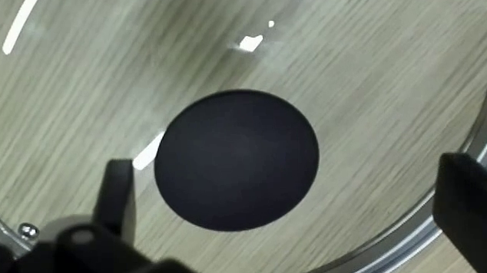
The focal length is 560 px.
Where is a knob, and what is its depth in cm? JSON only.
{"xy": [236, 159], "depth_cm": 19.3}
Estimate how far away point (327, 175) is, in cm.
28.9
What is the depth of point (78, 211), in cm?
29.5
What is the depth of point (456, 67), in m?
0.26
